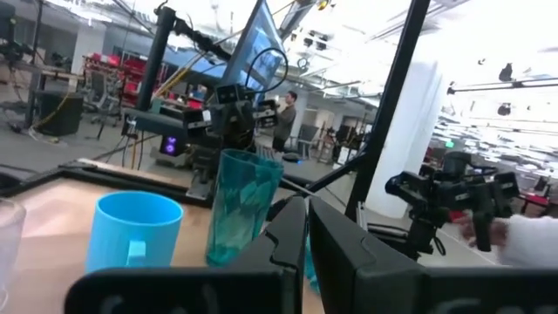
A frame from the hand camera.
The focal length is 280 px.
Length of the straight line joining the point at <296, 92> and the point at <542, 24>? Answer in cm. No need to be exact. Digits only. 319
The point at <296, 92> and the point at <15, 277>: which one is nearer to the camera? point at <15, 277>
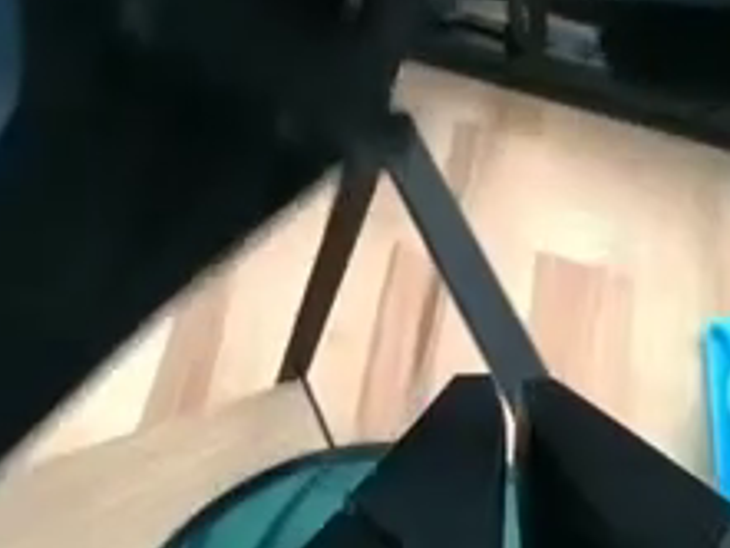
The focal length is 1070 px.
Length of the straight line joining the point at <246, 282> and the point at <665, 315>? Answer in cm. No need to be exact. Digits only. 17
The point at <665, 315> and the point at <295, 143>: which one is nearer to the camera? point at <295, 143>
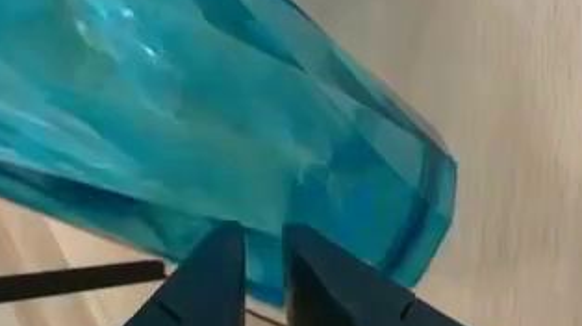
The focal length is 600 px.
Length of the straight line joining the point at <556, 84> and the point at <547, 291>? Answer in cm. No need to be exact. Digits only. 6
